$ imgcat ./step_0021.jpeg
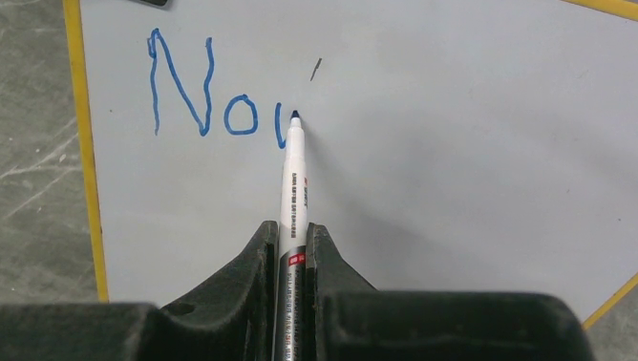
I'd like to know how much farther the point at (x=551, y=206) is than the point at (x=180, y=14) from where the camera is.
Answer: 2.6 in.
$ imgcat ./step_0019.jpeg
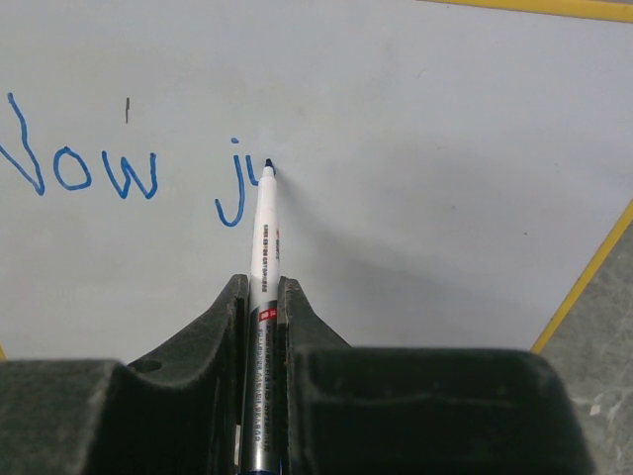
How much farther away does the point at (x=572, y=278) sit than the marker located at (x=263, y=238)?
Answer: 4.0 in.
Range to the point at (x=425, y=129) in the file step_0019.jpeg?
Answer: 7.4 in.
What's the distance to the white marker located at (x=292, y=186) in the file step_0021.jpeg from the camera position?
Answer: 5.9 in.
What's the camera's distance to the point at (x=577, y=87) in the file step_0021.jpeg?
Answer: 7.5 in.
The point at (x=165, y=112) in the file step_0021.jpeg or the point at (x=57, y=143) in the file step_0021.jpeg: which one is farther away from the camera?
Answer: The point at (x=57, y=143) in the file step_0021.jpeg.
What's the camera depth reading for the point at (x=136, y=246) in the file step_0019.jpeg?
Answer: 8.5 in.
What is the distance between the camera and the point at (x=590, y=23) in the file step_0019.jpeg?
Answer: 6.6 in.
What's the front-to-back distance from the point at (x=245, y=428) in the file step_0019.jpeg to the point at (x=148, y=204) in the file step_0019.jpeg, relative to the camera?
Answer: 4.0 in.
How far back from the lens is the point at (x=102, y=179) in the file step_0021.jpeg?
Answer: 8.6 in.
